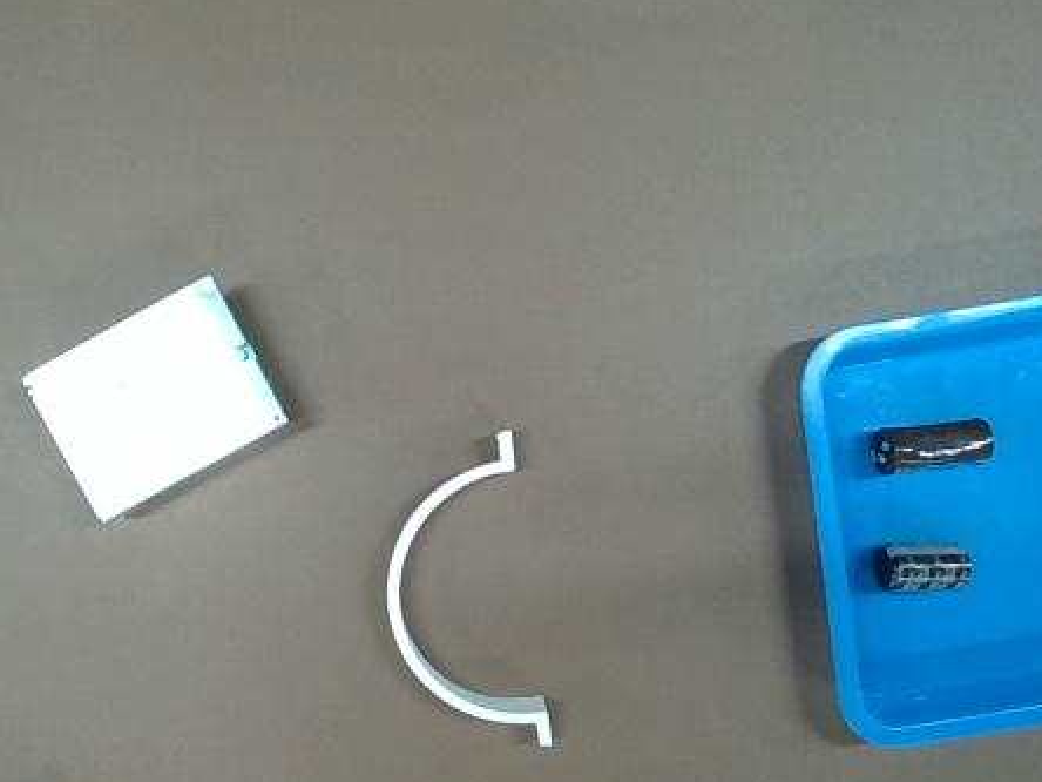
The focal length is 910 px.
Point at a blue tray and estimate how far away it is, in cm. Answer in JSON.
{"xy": [1033, 646], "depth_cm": 58.7}
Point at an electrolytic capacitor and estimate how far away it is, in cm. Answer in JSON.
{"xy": [953, 442], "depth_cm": 55.0}
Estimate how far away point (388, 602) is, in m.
0.567
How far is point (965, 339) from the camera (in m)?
0.561
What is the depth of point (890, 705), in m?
0.580
